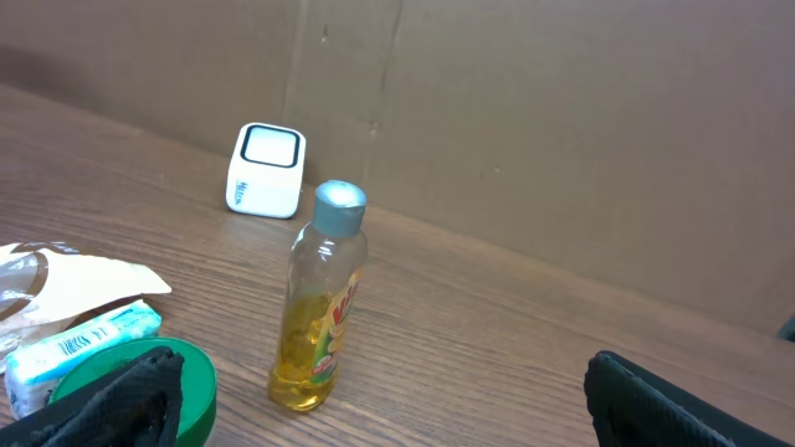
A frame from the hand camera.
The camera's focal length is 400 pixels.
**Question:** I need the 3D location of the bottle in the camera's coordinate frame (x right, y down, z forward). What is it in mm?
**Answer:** (-38, 15, 239)

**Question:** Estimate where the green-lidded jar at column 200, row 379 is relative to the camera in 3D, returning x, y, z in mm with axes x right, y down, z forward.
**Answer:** (-94, 77, 194)

